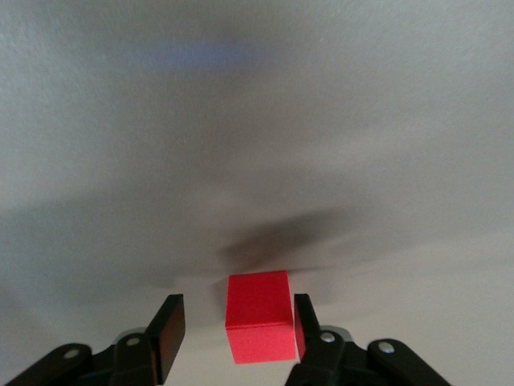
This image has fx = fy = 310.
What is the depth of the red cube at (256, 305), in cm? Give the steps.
True size ~ 4.9 cm
Edge pixels: (254, 273), (262, 361)
Size in pixels = sqrt((262 - 254)**2 + (361 - 273)**2) = 88 px
Distance from the camera = focal length * true size / size in pixels = 310 * 4.9 / 88 = 17.3 cm
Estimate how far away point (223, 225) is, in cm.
17.3
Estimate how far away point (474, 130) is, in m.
0.15
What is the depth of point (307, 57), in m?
0.13
